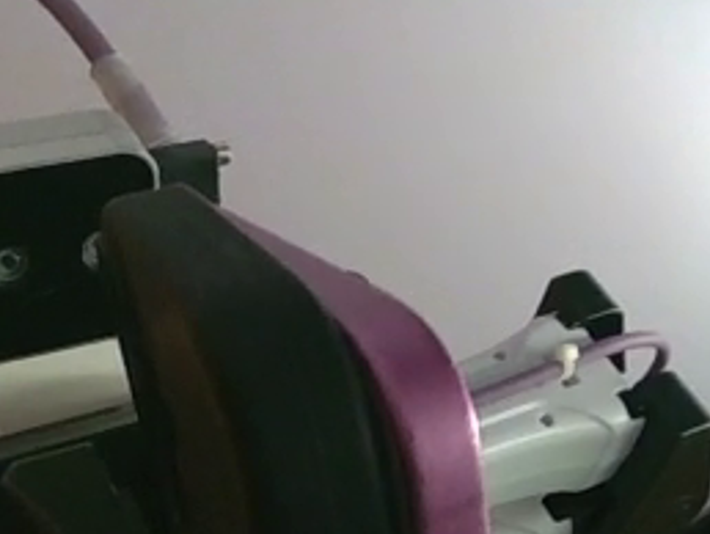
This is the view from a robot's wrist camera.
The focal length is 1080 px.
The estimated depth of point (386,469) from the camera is 8.6 centimetres.
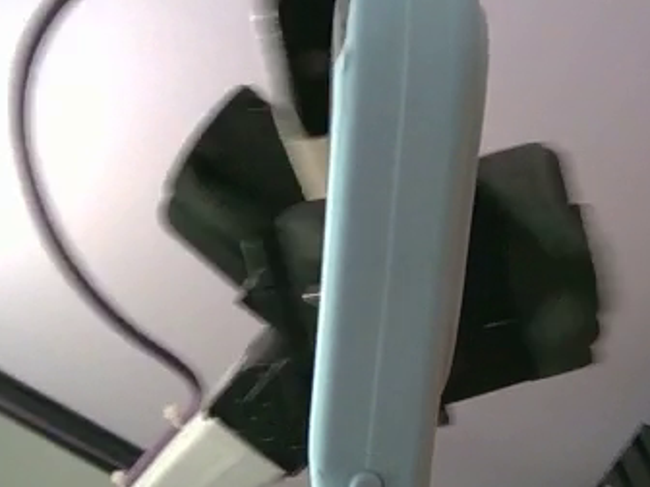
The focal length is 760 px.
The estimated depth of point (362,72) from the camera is 6.6 centimetres.
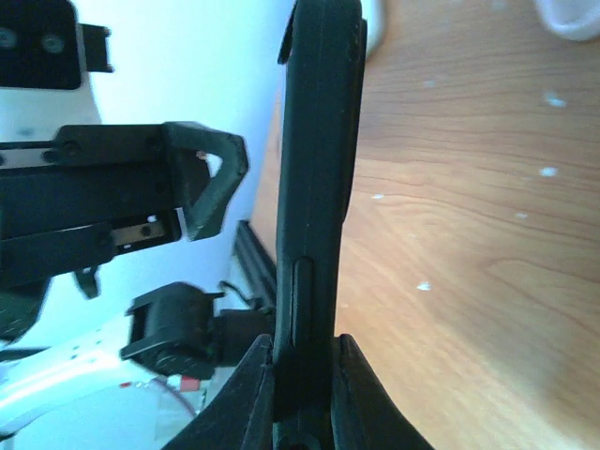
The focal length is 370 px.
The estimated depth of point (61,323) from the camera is 65.6 centimetres.
